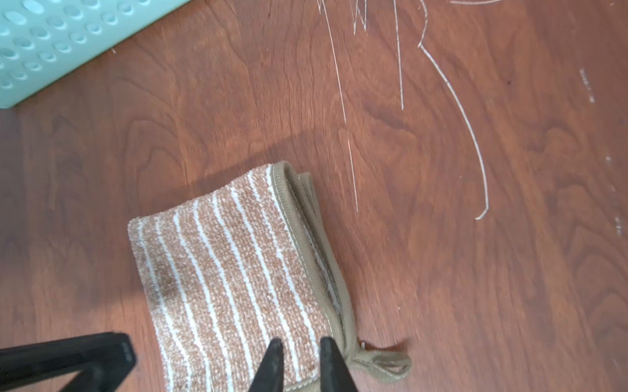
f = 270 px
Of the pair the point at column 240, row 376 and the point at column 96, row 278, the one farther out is the point at column 96, row 278.
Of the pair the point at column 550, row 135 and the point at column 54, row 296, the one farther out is the point at column 54, row 296.
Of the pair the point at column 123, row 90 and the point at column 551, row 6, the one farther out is the point at column 123, row 90.
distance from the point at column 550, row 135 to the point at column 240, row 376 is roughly 237 millimetres
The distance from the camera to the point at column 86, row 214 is 213 millimetres.
